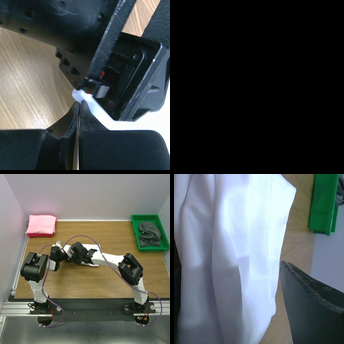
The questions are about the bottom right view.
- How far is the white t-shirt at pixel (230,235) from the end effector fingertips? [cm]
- 2.8 cm
